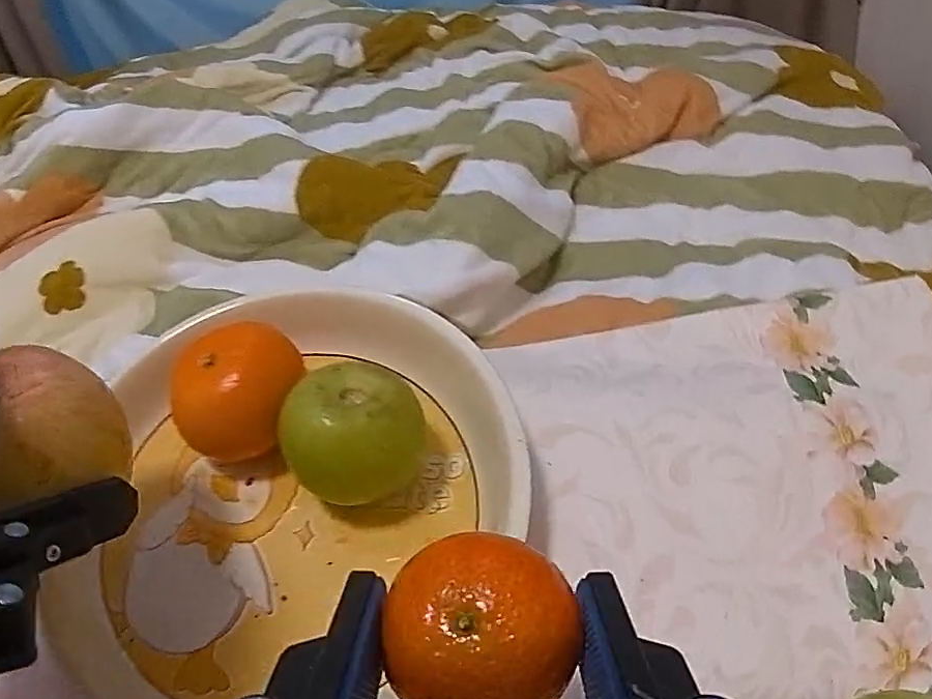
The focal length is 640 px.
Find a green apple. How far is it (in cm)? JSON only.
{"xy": [351, 424], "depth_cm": 20.5}
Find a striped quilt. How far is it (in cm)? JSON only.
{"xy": [529, 172], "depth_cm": 58.9}
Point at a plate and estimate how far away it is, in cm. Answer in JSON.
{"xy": [178, 615], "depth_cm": 21.9}
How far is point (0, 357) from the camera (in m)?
0.158
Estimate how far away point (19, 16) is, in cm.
87.0
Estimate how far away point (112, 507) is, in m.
0.162
